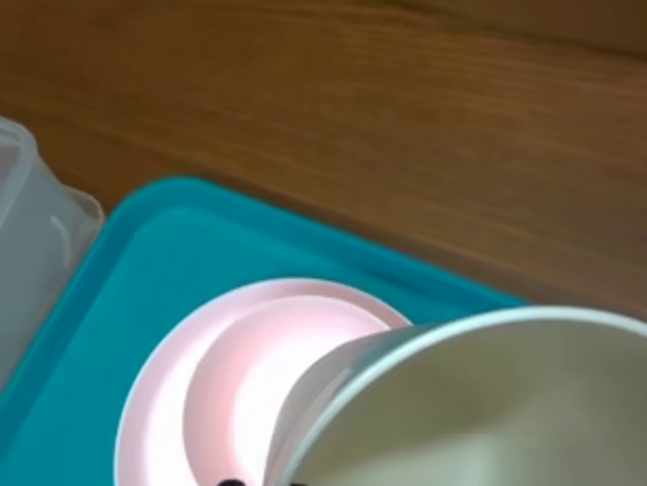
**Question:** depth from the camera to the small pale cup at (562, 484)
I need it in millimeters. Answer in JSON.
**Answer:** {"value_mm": 133}

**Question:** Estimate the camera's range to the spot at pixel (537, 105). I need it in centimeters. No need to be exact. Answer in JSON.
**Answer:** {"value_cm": 43}

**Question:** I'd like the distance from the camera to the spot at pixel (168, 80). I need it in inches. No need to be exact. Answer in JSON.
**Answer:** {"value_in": 19}

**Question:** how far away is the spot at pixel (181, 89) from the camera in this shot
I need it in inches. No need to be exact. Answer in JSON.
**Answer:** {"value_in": 19}

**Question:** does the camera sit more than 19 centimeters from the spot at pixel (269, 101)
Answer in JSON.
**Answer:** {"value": true}

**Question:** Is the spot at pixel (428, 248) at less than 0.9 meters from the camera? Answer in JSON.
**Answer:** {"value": true}

